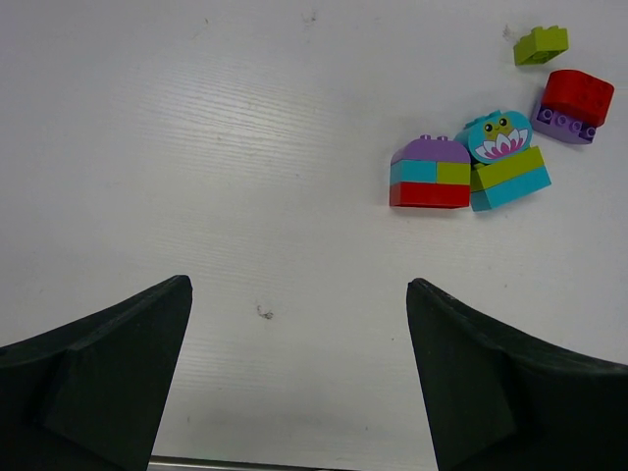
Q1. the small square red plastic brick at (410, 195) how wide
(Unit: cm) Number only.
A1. 2.0

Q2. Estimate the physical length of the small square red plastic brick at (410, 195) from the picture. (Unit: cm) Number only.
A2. 6.8

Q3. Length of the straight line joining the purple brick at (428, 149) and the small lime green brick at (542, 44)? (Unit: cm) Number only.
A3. 14.4

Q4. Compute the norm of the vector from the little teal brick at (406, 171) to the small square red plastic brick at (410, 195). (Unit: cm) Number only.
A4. 2.1

